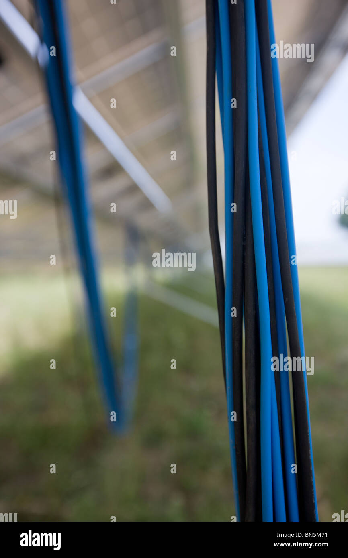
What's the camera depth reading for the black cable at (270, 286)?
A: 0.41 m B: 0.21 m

B

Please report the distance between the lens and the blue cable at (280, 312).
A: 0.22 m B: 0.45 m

A

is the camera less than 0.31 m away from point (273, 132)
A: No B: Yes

B

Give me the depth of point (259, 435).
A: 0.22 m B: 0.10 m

A

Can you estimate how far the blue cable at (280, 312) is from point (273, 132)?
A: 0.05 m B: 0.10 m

B

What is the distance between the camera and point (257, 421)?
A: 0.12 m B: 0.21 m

B

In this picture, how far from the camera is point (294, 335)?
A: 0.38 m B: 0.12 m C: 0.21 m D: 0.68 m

C

